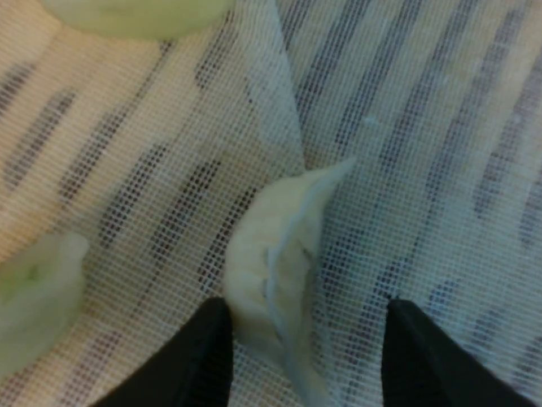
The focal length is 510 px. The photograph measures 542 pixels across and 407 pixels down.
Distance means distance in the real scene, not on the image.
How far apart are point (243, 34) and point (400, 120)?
0.048 meters

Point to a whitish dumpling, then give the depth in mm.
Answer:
[275,266], 108 mm

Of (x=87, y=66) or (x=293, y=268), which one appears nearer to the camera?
(x=293, y=268)

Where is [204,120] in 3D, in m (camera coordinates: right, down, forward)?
(-0.017, -0.021, 0.131)

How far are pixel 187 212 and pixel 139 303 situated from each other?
0.024 meters

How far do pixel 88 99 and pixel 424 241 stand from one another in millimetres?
92

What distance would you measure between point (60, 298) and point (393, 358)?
2.98 inches

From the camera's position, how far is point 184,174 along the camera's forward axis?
12.9 cm

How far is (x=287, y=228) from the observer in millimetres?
111

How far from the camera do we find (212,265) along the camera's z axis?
0.409 ft

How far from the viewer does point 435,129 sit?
137mm

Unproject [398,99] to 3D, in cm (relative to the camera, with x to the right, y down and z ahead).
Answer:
(3.5, -2.9, 13.8)

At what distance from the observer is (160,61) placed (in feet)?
0.437

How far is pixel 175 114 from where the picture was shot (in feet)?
0.430

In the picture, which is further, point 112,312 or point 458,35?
point 458,35

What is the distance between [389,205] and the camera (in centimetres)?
13.2

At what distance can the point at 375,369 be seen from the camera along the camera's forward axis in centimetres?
12.4
